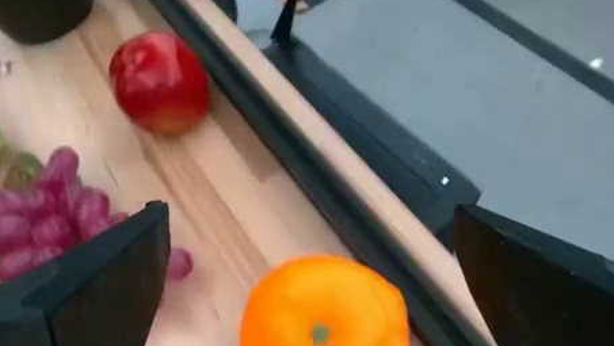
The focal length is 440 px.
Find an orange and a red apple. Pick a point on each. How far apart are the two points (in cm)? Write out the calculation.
Orange: pixel (324, 320), depth ≈ 17.1 cm
Red apple: pixel (159, 83), depth ≈ 26.7 cm
Offset across the image ≈ 14.0 cm
Depth offset = 26.7 − 17.1 = 9.6 cm
Total distance = √(offset across the image² + depth offset²) = √(14.0² + 9.6²) = 17.0 cm
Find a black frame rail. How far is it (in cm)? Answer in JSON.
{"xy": [269, 126], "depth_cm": 27.3}
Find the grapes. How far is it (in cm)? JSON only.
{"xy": [37, 219], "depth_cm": 22.7}
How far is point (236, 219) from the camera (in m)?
0.261
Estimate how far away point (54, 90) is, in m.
0.343
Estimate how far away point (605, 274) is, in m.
0.068
